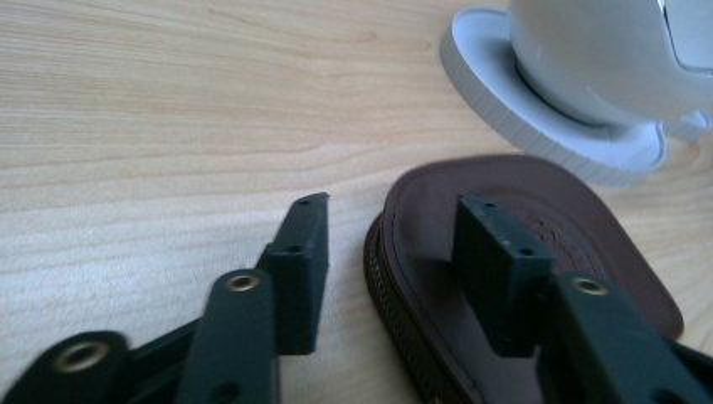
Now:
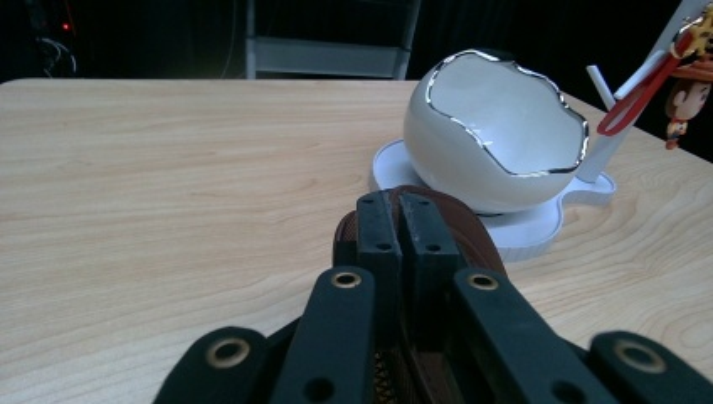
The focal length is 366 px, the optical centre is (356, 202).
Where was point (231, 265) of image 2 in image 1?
[271, 118]
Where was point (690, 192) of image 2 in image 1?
out of view
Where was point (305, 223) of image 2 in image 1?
[366, 84]
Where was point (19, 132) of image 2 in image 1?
out of view
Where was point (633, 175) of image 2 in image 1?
out of view
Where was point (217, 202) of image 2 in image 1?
[247, 31]
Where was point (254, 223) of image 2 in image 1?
[300, 69]
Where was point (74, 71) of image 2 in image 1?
out of view
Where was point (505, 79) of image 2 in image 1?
out of view
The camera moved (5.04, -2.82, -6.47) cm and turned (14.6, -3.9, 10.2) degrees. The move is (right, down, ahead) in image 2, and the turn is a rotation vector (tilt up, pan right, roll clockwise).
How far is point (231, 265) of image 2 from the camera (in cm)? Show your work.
In image 1: (271, 118)
Lens distortion: small
Without the rotation = (271, 118) rotated by (-14.6, 3.9, -10.2) degrees = (293, 226)
Disparity in x = 293 - 231 = 62 px
Pixels from centre = 293 - 356 = -63 px
Depth = (focal length * move right - pixels from centre * move ahead) / disparity = (366 * 5.04 - (-63) * (-6.47)) / 62 = (1844.64 - 407.61) / 62 = 1437.03 / 62 = 23.2 cm
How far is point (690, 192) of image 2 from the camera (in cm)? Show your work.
In image 1: out of view, so can't triangulate
Estimated depth ≈ 41.4 cm
